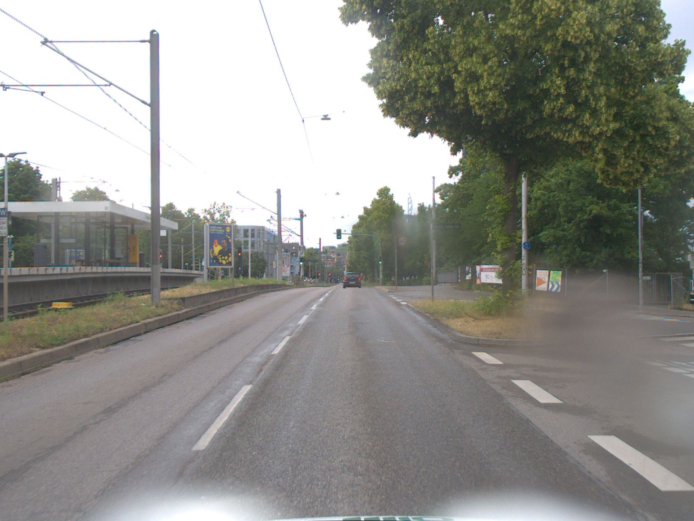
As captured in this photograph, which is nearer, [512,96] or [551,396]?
[551,396]

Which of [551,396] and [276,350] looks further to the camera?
[276,350]

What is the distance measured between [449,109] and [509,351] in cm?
587

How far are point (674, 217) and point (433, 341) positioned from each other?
26.2 m

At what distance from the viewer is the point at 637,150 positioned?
15.5 meters

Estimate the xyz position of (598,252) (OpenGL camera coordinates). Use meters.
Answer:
(12.56, 0.38, -34.72)

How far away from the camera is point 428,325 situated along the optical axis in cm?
1689

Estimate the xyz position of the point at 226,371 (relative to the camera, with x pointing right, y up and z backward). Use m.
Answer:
(-1.71, -1.50, -9.98)

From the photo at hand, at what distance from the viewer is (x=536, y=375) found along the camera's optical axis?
30.7 feet

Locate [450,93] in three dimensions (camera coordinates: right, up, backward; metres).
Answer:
(2.29, 3.50, -15.41)

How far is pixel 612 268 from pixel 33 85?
25998mm

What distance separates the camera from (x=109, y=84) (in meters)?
19.6

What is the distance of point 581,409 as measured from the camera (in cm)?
718

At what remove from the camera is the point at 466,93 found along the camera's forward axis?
14892 millimetres

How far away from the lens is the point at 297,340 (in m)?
13.5

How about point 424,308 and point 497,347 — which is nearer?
point 497,347

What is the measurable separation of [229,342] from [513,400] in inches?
276

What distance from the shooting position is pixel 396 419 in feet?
22.2

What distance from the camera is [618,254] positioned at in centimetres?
3498

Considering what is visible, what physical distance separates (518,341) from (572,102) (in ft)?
17.4

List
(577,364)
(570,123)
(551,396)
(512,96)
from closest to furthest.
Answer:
(551,396) → (577,364) → (570,123) → (512,96)

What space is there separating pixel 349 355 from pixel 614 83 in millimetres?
8364

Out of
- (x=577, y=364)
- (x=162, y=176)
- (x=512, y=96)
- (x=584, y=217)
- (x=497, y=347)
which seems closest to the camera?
(x=577, y=364)
